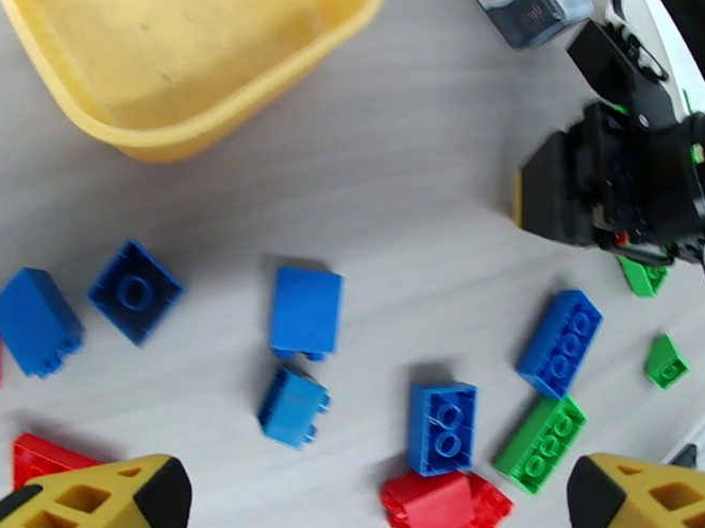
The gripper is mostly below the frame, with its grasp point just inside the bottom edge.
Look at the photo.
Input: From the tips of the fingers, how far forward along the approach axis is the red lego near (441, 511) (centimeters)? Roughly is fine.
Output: 7 cm
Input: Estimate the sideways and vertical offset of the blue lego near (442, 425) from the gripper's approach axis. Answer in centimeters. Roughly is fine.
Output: right by 4 cm, down by 9 cm
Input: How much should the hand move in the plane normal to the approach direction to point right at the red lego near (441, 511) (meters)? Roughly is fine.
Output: right by 0.04 m, down by 0.12 m
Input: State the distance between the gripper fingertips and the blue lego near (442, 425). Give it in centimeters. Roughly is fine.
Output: 14 cm
